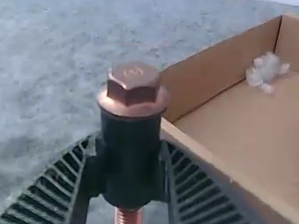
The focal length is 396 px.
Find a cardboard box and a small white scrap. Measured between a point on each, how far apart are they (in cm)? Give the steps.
Cardboard box: pixel (214, 70), depth ≈ 25.0 cm
Small white scrap: pixel (266, 70), depth ≈ 27.0 cm
Gap in the image plane ≈ 3.8 cm
Depth gap = 27.0 - 25.0 = 2.0 cm
Total distance = √(gap in the image plane² + depth gap²) = √(3.8² + 2.0²) = 4.3 cm
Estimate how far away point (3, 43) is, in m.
0.327
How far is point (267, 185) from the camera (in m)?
0.194
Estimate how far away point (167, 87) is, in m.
0.224
